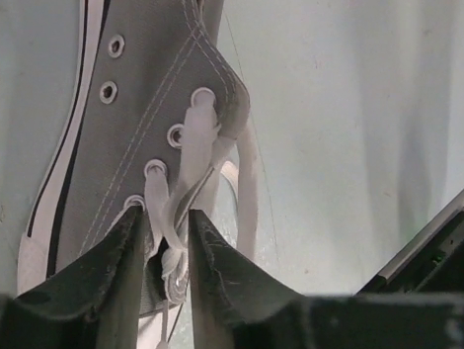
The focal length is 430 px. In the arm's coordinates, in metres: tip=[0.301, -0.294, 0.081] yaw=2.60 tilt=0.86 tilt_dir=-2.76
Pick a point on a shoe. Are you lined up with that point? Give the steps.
Shoe: pixel (159, 109)
Spot straight below the gripper: (138, 203)
Gap right in the image ≈ 0.009 m
Gap up in the image ≈ 0.036 m
Image right, in the arm's axes = (cos(yaw), sin(yaw)) = (cos(2.60), sin(2.60)) = (-0.857, 0.516)
Image up, in the arm's axes = (-sin(yaw), cos(yaw)) = (-0.516, -0.857)
Move = gap right × image right + gap up × image up = 0.009 × (-0.857, 0.516) + 0.036 × (-0.516, -0.857) = (-0.026, -0.026) m
Goal = tip + move = (0.301, -0.294) + (-0.026, -0.026) = (0.275, -0.320) m
Length of the move = √((-0.026)² + (-0.026)²) = 0.037 m
Lined up (within 0.02 m)? 0.037 ≥ 0.02, so no
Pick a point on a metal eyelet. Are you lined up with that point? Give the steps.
Metal eyelet: pixel (110, 87)
Spot straight below the gripper: (138, 203)
Gap right in the image ≈ -0.003 m
Gap up in the image ≈ 0.044 m
Image right, in the arm's axes = (cos(yaw), sin(yaw)) = (cos(2.60), sin(2.60)) = (-0.857, 0.516)
Image up, in the arm's axes = (-sin(yaw), cos(yaw)) = (-0.516, -0.857)
Move = gap right × image right + gap up × image up = -0.003 × (-0.857, 0.516) + 0.044 × (-0.516, -0.857) = (-0.020, -0.039) m
Goal = tip + move = (0.301, -0.294) + (-0.020, -0.039) = (0.281, -0.333) m
Length of the move = √((-0.020)² + (-0.039)²) = 0.044 m
Lined up (within 0.02 m)? 0.044 ≥ 0.02, so no
